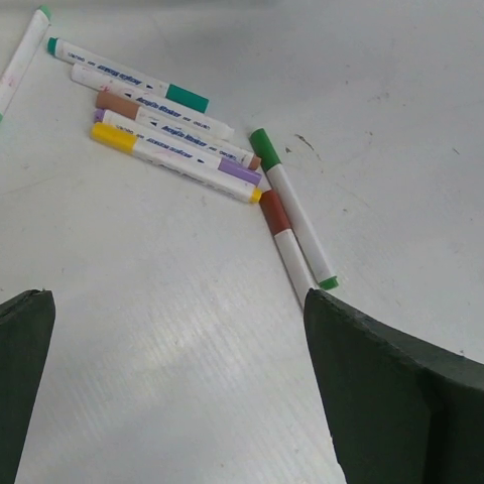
True or false: from the camera, it is false that the green-capped marker at (x=262, y=146) is right of the white marker at (x=91, y=78)?
Answer: False
Would a coin placed midway between the green-capped marker at (x=262, y=146) and the white marker at (x=91, y=78) be on the left of the white marker at (x=91, y=78) in the photo?
Answer: No
